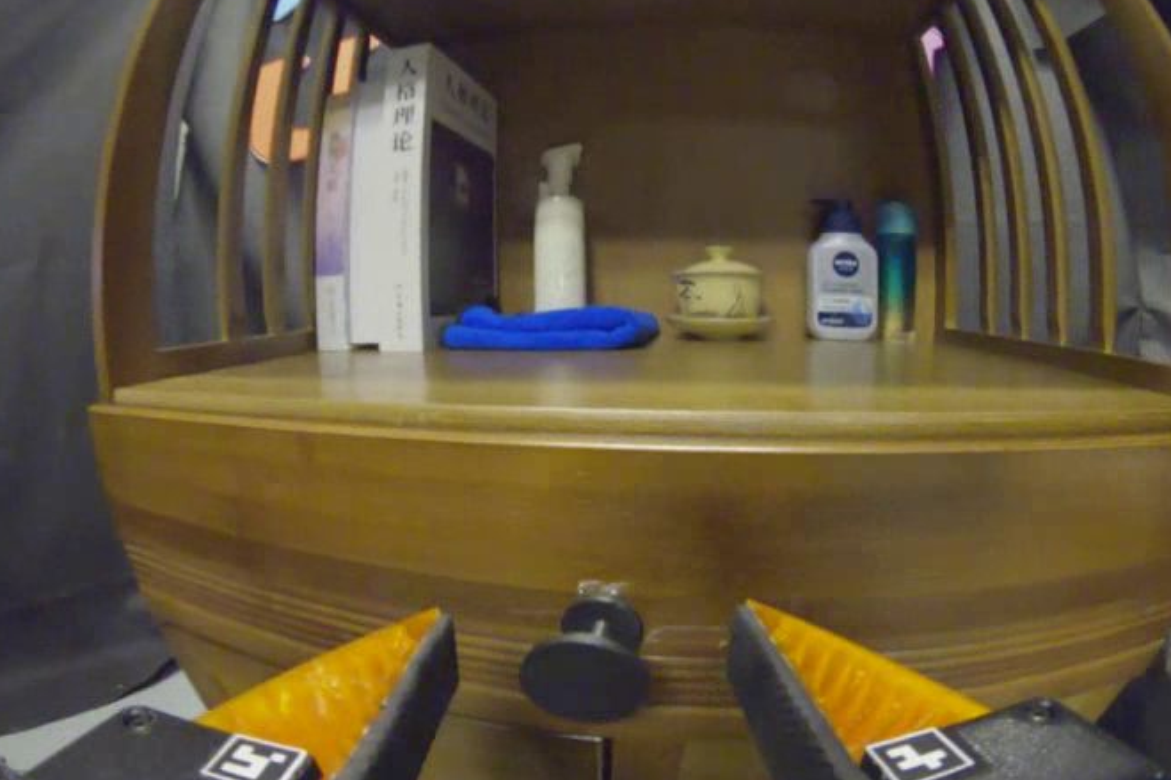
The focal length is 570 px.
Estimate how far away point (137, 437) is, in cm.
21.4
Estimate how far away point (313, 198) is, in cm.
39.7
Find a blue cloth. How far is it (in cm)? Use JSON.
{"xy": [573, 327], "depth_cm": 38.8}
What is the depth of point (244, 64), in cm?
28.0
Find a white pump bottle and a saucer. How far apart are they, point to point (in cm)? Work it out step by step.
White pump bottle: at (557, 238), depth ≈ 47.6 cm
Saucer: at (715, 327), depth ≈ 43.9 cm
Gap in the image plane ≈ 15.7 cm
Depth gap = 47.6 − 43.9 = 3.7 cm
Straight-line distance = √(gap in the image plane² + depth gap²) = √(15.7² + 3.7²) = 16.1 cm
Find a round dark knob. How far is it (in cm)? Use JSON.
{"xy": [581, 665], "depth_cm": 13.9}
